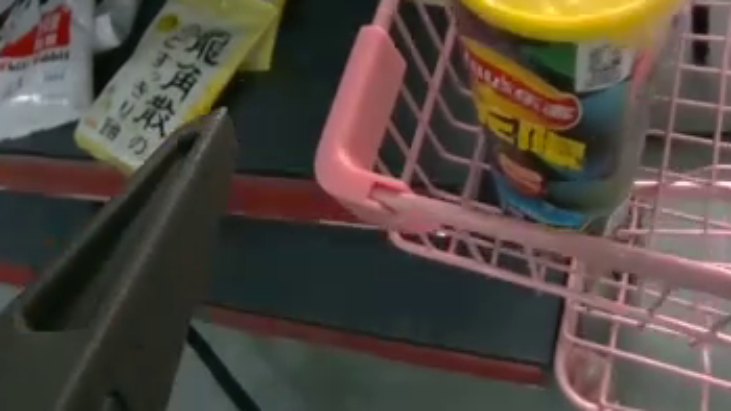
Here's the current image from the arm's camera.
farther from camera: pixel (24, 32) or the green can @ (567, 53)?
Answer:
pixel (24, 32)
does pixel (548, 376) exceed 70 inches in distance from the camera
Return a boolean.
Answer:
False
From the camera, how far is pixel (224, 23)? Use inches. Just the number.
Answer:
24.6
